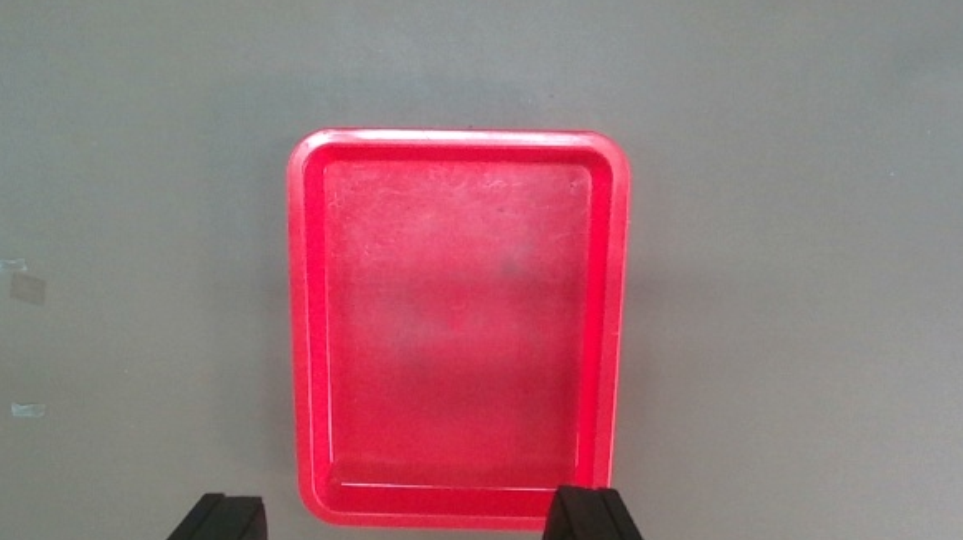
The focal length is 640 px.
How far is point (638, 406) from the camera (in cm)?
55.5
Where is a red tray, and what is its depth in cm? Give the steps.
Pixel: (456, 257)
Opposite edges: (454, 526), (458, 130)
Span in the image = √((458 - 454)² + (526 - 130)²) = 396 px
Physical span ≈ 33.0 cm
Distance from the camera = focal length · physical span / span in the image = 640 · 33.0 / 396 = 53.3 cm
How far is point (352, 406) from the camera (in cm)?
56.0
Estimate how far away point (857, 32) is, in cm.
49.1
